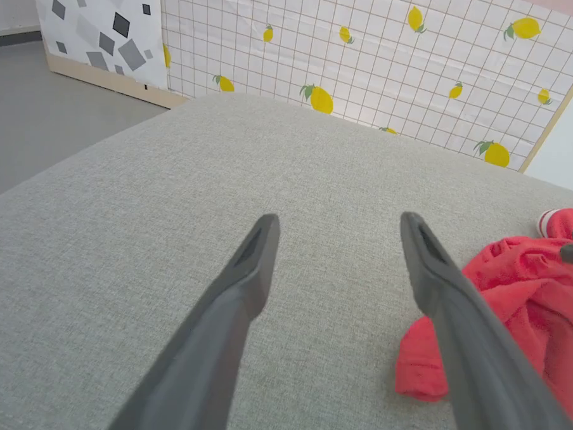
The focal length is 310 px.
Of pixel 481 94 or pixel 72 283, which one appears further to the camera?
pixel 481 94

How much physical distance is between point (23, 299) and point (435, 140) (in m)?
0.98

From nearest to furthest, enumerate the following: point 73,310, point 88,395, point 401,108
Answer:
point 88,395, point 73,310, point 401,108

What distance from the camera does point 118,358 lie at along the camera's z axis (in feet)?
0.62

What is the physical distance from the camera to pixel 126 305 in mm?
212

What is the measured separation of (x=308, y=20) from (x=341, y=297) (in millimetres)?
887

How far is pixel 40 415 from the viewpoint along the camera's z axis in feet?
0.56

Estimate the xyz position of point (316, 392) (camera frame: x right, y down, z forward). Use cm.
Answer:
(1.8, 10.3, 18.1)

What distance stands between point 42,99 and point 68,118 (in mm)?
177

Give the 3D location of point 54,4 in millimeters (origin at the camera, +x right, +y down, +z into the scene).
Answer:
(-811, -737, 1112)

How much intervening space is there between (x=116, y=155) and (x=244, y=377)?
0.27 metres

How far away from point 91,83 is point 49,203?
124.1 cm

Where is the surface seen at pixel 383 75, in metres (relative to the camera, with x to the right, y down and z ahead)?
(0.285, -0.415, 0.866)

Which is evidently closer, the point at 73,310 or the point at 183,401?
the point at 183,401

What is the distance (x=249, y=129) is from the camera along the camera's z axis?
404mm

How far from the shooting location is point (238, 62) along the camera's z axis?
100.3cm

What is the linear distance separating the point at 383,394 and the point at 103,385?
15.7 cm

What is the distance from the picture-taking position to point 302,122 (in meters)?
0.44

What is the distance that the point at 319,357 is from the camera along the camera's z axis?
7.62 inches

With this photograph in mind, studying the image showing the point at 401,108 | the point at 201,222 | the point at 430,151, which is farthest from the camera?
the point at 401,108

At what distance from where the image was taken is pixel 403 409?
0.577 ft

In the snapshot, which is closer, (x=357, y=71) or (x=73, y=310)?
(x=73, y=310)

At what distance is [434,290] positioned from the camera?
2.92 inches
